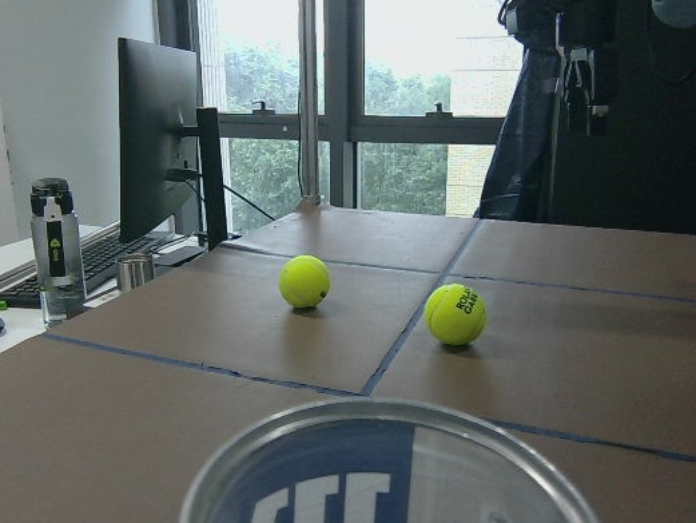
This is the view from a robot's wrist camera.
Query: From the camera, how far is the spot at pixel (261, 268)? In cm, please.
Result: 97.2
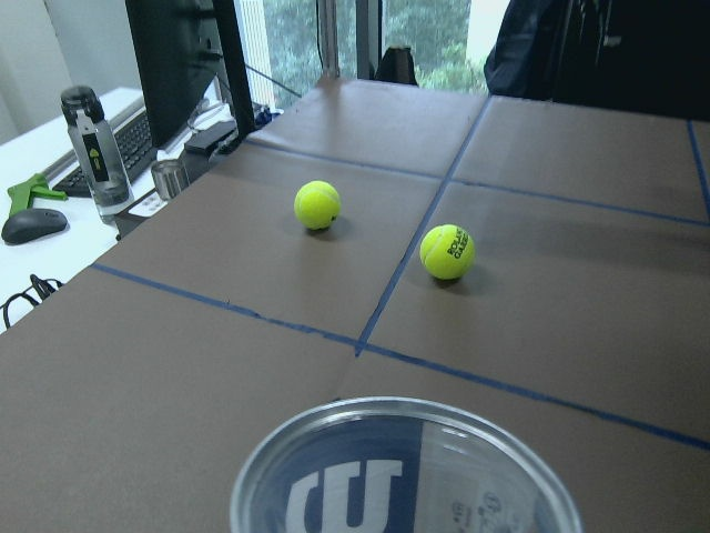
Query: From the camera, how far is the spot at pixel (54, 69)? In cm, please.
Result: 205.3
